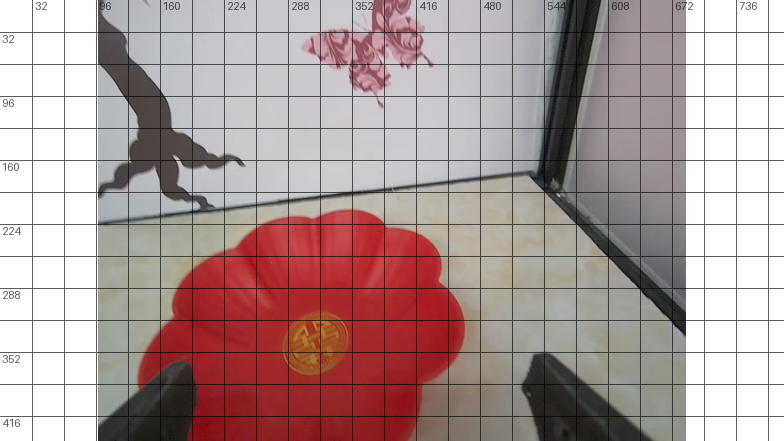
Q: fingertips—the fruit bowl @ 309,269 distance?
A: About 29.9 cm
